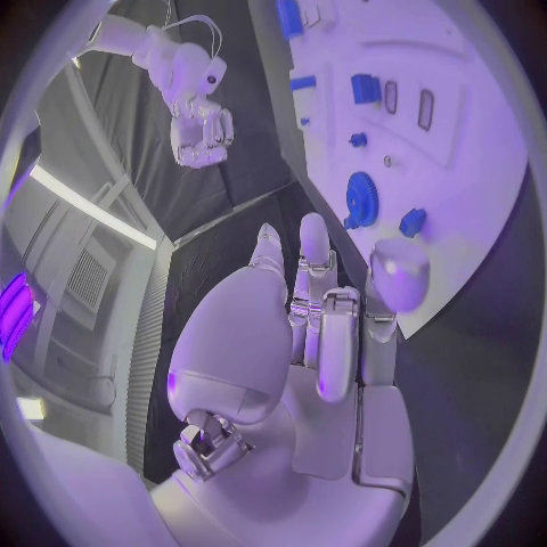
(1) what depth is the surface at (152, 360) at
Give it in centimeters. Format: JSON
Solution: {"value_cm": 90.9}
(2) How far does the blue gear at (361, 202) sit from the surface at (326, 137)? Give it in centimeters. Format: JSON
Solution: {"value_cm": 12.0}
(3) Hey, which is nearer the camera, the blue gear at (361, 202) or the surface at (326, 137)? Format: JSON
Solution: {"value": "blue gear at (361, 202)"}
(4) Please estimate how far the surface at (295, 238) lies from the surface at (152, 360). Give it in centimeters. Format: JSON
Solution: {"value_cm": 130.0}
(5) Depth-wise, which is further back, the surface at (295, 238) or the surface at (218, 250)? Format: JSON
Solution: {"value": "surface at (218, 250)"}
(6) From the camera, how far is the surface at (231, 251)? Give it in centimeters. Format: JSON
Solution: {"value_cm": 108.0}
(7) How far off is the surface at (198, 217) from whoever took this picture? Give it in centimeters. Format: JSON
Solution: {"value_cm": 127.1}
